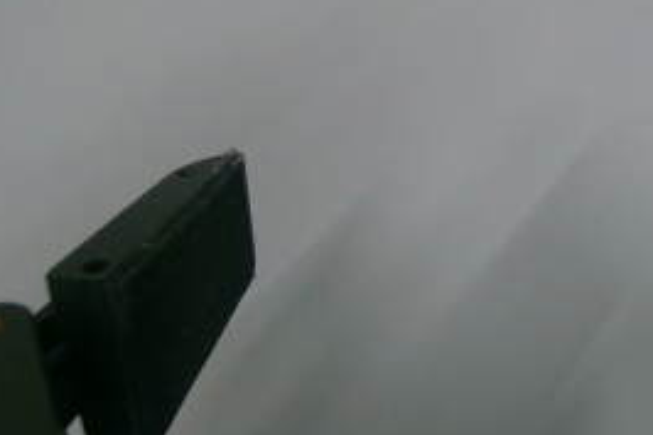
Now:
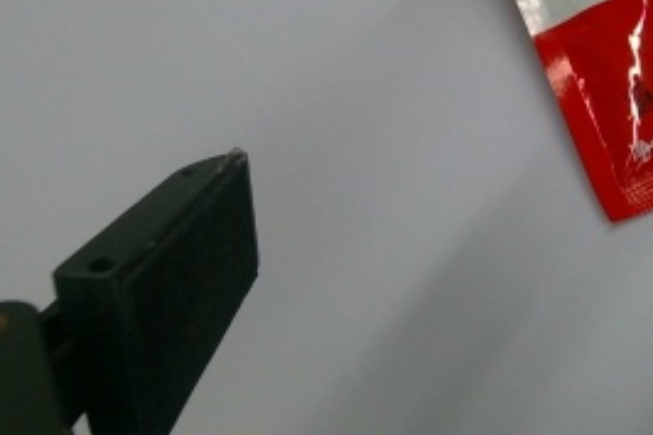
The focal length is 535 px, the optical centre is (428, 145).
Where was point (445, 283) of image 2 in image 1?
[437, 80]
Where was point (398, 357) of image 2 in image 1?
[383, 146]
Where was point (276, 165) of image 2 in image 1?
out of view
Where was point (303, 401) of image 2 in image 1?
[274, 184]
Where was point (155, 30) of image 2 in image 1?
out of view
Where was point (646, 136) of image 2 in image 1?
moved
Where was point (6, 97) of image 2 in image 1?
out of view
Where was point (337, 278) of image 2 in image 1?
[319, 71]
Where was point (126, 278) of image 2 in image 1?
on the gripper
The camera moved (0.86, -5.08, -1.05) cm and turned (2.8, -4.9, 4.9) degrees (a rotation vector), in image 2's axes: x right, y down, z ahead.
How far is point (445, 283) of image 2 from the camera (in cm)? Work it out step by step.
Match in image 1: (437, 80)
Lens distortion: small
Without the rotation = (437, 80) rotated by (-2.8, 4.9, -4.9) degrees = (478, 104)
Parallax in y = 104 - 283 = -179 px
Pixels from centre = 104 - 145 = -41 px
Depth = (focal length * move down - pixels from centre * move ahead) / parallax = (535 * (-5.08) - (-41) * (-1.05)) / (-179) = (-2717.8 - 43.05) / (-179) = -2760.85 / (-179) = 15.4 cm
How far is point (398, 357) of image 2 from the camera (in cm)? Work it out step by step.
Match in image 1: (383, 146)
Lens distortion: small
Without the rotation = (383, 146) rotated by (-2.8, 4.9, -4.9) degrees = (430, 174)
Parallax in y = 174 - 357 = -183 px
Pixels from centre = 174 - 145 = 29 px
Depth = (focal length * move down - pixels from centre * move ahead) / parallax = (535 * (-5.08) - 29 * (-1.05)) / (-183) = (-2717.8 - (-30.45)) / (-183) = -2687.35 / (-183) = 14.7 cm
